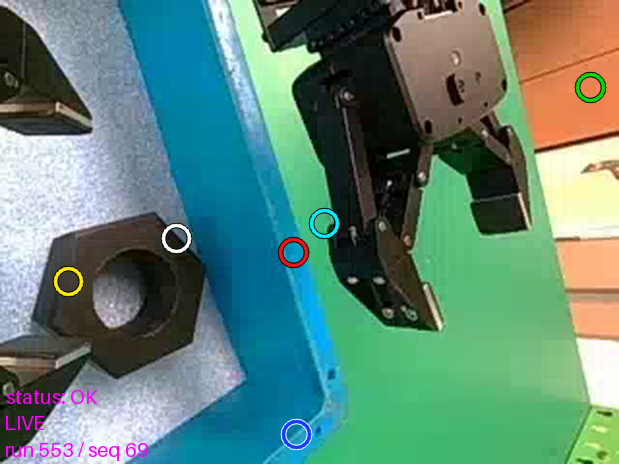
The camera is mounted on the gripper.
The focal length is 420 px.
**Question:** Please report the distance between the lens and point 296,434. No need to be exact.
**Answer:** 256 millimeters, roughly.

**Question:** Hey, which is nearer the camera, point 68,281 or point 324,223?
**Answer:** Point 68,281 is closer to the camera.

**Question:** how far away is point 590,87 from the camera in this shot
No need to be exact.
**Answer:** Maybe 2297 millimeters.

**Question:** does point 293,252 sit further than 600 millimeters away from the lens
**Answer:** no

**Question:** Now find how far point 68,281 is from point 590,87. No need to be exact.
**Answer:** About 2728 millimeters, straight-line.

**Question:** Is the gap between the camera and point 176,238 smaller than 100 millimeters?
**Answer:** no

